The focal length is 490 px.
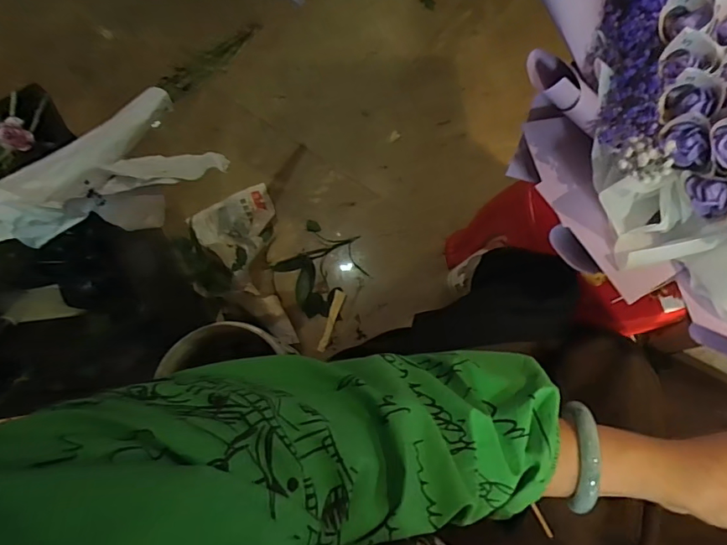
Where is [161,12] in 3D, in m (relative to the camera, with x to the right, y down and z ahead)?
(-0.565, -0.727, 1.387)

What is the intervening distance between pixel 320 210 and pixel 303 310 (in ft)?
0.83

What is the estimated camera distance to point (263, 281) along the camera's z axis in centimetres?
115.2

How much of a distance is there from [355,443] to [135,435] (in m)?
0.09

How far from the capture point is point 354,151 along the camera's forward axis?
4.087ft

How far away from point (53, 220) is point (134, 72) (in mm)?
844

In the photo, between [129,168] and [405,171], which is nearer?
[129,168]

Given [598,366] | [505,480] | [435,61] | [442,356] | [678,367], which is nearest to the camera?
[505,480]

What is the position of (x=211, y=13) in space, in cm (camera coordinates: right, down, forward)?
(-42.8, -73.2, 139.5)

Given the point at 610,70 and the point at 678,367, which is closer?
the point at 610,70

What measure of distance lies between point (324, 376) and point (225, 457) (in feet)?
0.29

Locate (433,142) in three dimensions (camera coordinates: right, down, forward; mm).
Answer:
(180, -333, 1249)

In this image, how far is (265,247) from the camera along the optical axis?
1183 mm

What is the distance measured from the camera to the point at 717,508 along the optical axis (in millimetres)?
277

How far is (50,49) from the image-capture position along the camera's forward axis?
1.25 metres

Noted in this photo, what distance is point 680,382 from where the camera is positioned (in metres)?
1.10

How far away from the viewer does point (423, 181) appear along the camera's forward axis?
1.24 meters

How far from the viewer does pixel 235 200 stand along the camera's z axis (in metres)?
1.23

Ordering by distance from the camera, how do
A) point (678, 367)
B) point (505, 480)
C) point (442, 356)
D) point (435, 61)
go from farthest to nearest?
point (435, 61) → point (678, 367) → point (442, 356) → point (505, 480)

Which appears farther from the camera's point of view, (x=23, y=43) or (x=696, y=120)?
(x=23, y=43)

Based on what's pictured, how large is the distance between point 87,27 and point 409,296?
1110 mm

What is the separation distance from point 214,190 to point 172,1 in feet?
1.98

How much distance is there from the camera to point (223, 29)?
4.547 feet
